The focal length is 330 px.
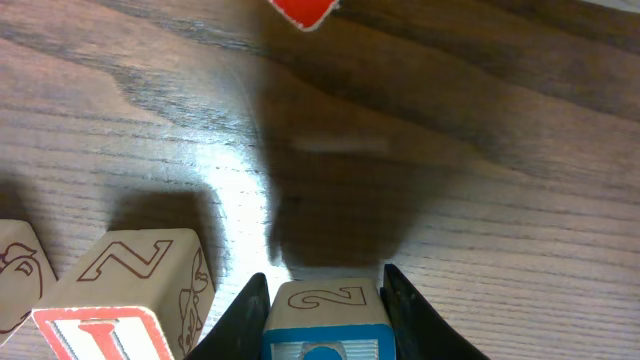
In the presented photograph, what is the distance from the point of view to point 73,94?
0.081 metres

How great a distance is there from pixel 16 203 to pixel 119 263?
0.136 feet

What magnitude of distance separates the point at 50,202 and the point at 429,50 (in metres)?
0.114

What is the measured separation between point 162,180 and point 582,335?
154 millimetres

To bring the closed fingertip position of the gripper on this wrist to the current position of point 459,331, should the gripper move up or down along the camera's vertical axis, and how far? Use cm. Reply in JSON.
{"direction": "down", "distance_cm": 2.1}

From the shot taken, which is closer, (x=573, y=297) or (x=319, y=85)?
(x=319, y=85)

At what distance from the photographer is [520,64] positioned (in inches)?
2.99

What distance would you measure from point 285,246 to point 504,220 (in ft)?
0.218

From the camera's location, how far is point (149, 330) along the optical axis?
0.077m

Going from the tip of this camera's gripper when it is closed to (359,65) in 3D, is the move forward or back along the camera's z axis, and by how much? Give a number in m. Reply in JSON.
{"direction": "back", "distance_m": 0.018}

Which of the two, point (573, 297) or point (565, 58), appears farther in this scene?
point (573, 297)

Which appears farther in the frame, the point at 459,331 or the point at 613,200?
the point at 459,331

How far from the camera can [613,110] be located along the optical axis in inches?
3.16

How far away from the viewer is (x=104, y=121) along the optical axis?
84 mm

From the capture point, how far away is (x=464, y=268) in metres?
0.105

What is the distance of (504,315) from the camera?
0.114m

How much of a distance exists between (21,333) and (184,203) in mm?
95

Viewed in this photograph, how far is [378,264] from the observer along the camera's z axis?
0.104 meters

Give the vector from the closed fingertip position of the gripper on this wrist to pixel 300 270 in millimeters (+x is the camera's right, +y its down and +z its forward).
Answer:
(-5, -5, 11)

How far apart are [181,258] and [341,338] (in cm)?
4.8

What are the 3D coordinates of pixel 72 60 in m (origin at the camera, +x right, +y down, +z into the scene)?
(-0.059, -0.028, 0.077)

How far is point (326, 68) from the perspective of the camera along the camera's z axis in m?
0.077

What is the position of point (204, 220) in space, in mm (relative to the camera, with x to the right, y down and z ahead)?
(-34, 13, 98)

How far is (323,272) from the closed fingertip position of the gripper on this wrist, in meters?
0.012

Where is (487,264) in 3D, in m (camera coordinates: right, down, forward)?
(0.055, 0.028, 0.103)
